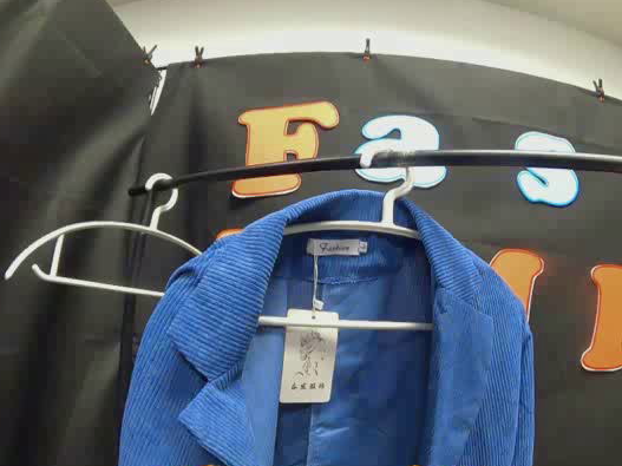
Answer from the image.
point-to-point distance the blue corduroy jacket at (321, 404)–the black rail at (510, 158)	0.301 m
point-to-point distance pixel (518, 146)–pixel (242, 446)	0.966 m
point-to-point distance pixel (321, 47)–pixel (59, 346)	1.250 m
